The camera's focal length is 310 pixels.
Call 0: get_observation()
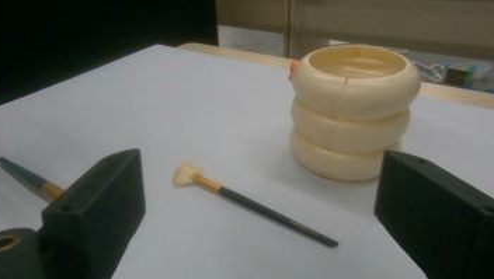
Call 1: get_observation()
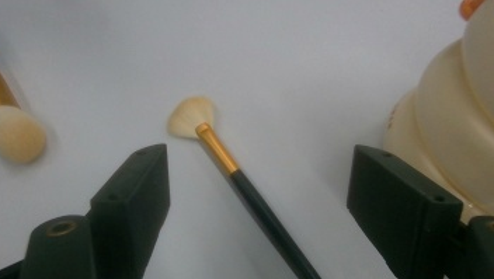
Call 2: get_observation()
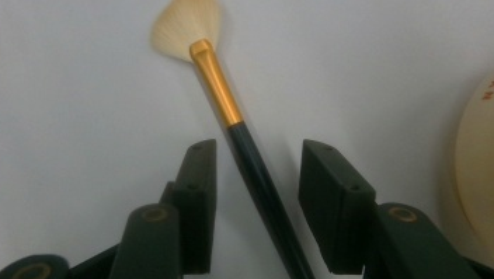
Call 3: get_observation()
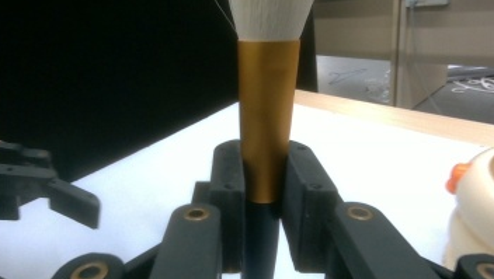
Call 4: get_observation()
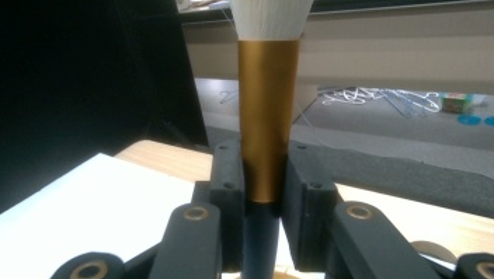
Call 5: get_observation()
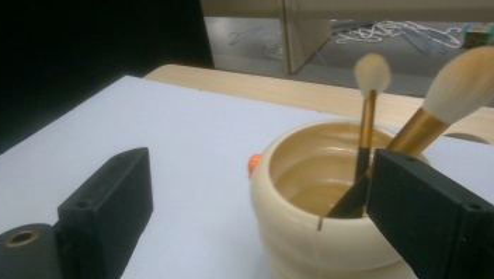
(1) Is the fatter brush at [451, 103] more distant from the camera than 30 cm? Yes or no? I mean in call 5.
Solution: no
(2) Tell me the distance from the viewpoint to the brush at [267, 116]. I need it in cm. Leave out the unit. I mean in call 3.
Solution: 8.6
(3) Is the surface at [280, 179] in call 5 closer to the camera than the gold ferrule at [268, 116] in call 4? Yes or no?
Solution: no
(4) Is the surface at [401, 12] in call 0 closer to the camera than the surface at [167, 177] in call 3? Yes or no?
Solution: no
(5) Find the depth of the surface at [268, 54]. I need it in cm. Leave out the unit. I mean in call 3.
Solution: 7.9
